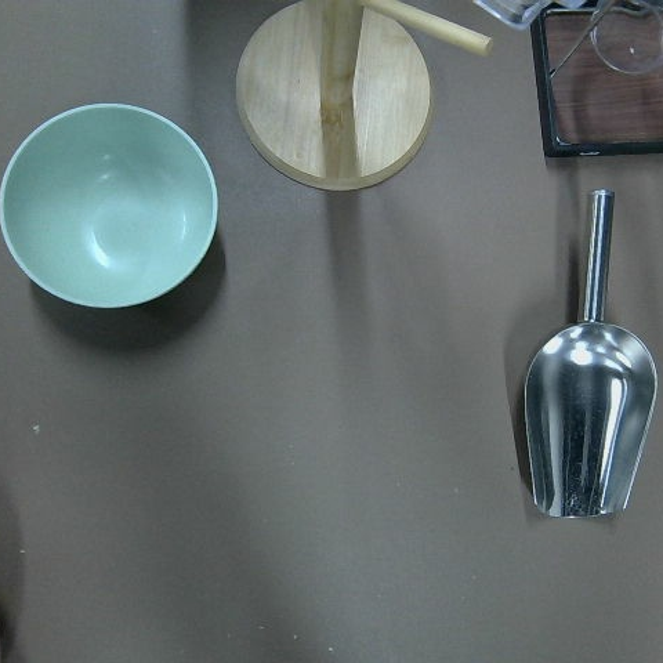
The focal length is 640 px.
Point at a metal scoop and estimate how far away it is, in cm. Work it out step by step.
Pixel: (590, 390)
Opposite edges: (591, 195), (591, 515)
Span in the image = 515 - 195 = 320 px
Real span: about 23.2 cm
Depth = focal length * real span / span in the image = 640 * 23.2 / 320 = 46.4 cm
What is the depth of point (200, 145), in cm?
47.5
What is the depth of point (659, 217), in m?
0.513
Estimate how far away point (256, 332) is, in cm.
46.5
